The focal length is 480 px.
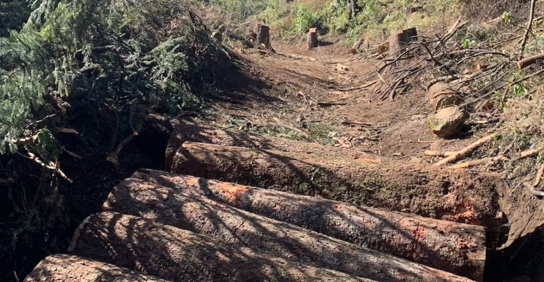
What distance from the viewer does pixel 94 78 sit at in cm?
546

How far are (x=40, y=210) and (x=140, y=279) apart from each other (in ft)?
4.74

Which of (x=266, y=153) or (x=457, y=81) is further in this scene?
(x=457, y=81)

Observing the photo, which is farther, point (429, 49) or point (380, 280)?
point (429, 49)

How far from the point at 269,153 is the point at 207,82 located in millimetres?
3865

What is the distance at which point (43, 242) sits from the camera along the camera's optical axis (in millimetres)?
3392

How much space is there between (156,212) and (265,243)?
822 millimetres

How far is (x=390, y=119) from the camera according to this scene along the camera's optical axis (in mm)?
7014

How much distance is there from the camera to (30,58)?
4.00 meters

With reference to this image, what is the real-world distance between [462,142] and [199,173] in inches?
113

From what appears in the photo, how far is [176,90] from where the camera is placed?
239 inches

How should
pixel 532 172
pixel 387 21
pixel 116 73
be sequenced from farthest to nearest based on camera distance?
pixel 387 21 > pixel 116 73 > pixel 532 172

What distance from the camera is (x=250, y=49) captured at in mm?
11800

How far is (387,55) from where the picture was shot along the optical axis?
9536 mm

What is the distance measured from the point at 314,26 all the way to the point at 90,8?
13527 mm

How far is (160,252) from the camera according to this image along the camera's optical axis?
9.42 ft

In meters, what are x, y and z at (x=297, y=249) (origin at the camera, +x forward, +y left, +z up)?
(3.05, -0.16, -0.69)

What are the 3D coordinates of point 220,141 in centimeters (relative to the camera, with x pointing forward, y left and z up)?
(457, 50, -1)

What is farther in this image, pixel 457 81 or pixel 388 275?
pixel 457 81

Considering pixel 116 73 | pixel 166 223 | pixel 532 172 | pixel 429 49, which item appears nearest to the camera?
pixel 166 223

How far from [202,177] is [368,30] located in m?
11.3

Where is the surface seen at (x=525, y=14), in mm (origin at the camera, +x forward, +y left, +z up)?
(6898, -3632, 1817)

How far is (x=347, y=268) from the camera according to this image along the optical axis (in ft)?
9.66
